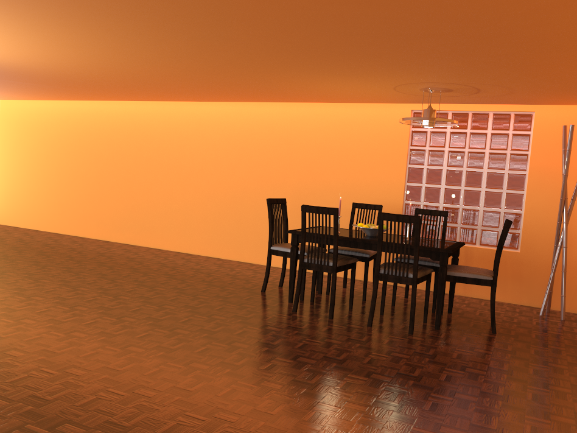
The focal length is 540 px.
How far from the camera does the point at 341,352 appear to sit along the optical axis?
3.14 metres

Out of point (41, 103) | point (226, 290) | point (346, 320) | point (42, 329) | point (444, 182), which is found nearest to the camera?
point (42, 329)

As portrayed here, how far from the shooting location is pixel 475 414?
2424 mm

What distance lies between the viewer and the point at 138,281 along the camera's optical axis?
4.64 m

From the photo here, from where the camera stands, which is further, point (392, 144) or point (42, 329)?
point (392, 144)

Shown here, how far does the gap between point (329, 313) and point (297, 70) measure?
171cm

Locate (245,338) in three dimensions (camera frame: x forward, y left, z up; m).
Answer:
(3.28, 0.26, -0.74)

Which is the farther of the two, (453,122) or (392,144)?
(392,144)

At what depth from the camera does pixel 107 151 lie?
6846 mm

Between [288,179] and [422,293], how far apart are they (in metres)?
1.83

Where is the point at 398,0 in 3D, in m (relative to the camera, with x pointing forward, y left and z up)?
(2.12, -0.43, 0.84)

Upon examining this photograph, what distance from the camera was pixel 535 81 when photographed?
346 centimetres

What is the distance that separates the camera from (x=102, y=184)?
6900mm

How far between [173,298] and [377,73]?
223 cm

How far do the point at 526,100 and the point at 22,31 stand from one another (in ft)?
11.6

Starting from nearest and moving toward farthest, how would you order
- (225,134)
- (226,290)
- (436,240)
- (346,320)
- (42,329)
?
(42,329)
(346,320)
(436,240)
(226,290)
(225,134)

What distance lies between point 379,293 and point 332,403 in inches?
100

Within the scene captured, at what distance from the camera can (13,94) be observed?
6.27 m

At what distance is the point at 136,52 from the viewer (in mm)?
3450

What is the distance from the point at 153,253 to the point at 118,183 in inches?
46.0

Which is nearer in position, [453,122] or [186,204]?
[453,122]

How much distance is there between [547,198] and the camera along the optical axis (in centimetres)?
474

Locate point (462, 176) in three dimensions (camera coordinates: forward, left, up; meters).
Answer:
(5.04, -1.62, 0.37)
